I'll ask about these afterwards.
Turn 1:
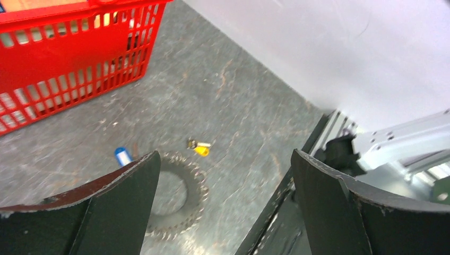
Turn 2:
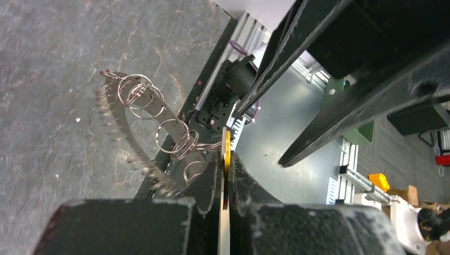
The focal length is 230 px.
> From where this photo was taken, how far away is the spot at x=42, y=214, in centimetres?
34.5
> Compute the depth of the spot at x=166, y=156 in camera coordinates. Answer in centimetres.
46.7
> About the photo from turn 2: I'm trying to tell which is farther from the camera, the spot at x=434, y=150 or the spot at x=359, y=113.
spot at x=434, y=150
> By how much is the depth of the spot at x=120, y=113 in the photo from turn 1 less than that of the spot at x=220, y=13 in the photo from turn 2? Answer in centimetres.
15.3
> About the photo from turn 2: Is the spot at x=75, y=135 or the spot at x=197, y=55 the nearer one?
spot at x=75, y=135
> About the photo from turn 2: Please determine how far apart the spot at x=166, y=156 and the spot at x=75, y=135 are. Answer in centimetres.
16.3
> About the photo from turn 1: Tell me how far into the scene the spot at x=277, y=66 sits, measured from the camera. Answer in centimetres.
78.7
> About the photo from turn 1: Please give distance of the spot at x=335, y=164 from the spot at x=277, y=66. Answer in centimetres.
42.8
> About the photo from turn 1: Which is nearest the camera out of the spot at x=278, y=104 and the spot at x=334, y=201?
spot at x=334, y=201
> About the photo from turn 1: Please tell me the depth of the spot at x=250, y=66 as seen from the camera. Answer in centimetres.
75.0
